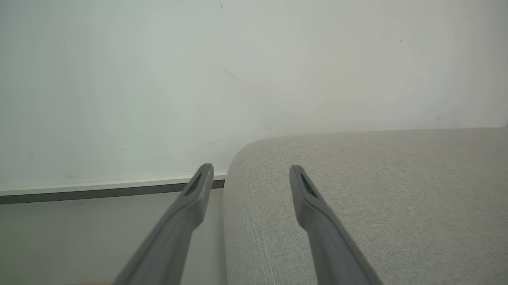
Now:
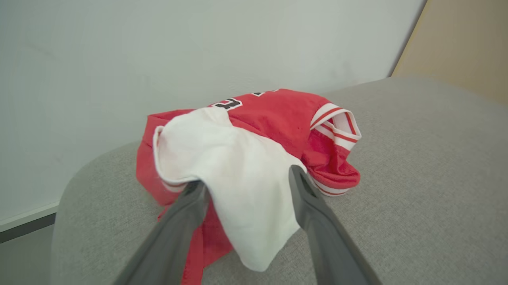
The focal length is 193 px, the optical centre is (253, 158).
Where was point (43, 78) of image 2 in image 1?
[211, 90]
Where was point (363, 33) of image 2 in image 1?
[457, 83]
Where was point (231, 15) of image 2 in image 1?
[339, 62]
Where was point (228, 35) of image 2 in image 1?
[333, 76]
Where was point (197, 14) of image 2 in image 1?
[315, 61]
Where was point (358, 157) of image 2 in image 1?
[442, 168]
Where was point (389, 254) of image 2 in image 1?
[460, 220]
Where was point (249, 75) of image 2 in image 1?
[342, 108]
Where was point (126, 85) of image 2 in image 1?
[255, 103]
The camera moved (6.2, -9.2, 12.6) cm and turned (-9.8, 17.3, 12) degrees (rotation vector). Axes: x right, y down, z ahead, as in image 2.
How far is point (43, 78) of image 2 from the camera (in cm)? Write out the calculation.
In image 1: (211, 90)
Lens distortion: too large to triangulate
Depth by eye ≈ 33.4 cm
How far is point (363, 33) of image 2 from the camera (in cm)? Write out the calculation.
In image 1: (457, 83)
Lens distortion: too large to triangulate
Depth by eye ≈ 68.0 cm
